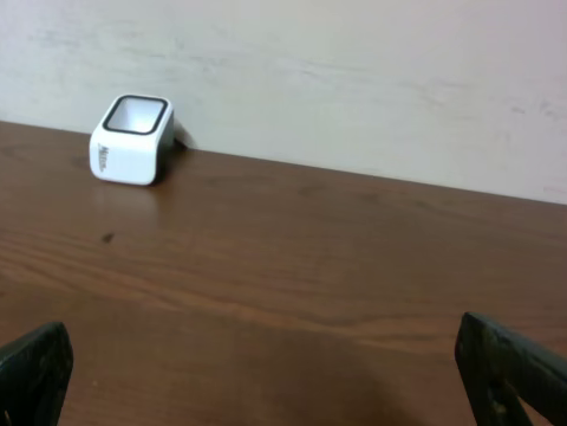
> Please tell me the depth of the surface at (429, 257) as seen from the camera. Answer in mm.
about 438 millimeters
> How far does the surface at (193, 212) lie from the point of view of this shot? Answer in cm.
about 45.3 centimeters
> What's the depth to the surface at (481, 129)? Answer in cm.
about 56.4 centimeters
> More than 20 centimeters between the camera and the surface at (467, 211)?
yes
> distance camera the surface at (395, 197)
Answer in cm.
about 55.8 centimeters
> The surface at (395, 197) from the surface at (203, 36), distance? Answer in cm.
about 35.4 centimeters
